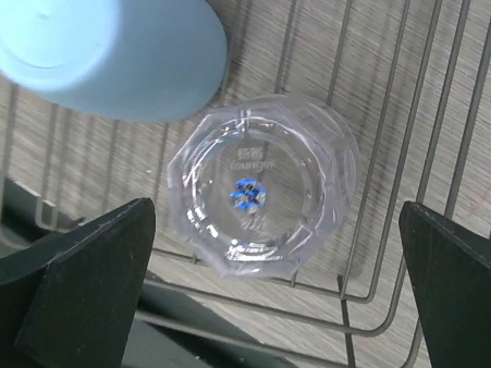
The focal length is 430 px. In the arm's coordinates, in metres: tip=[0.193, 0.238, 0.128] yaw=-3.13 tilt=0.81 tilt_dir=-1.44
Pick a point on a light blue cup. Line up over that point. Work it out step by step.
Light blue cup: pixel (97, 23)
Where the gripper would land: (276, 208)
Offset right in the picture: about -0.055 m
Offset up in the picture: about 0.062 m
Picture right, in the arm's axes = (cos(yaw), sin(yaw)) = (cos(-3.13), sin(-3.13)) = (-1.000, -0.012)
Picture up, in the arm's axes = (-sin(yaw), cos(yaw)) = (0.012, -1.000)
Move = offset right * picture right + offset up * picture up = -0.055 * (-1.000, -0.012) + 0.062 * (0.012, -1.000) = (0.056, -0.061) m
Goal = tip + move = (0.193, 0.238) + (0.056, -0.061) = (0.249, 0.177) m
Distance to move = sqrt(0.056^2 + (-0.061)^2) = 0.083 m
Already lined up (within 0.02 m)? 0.083 >= 0.02, so no
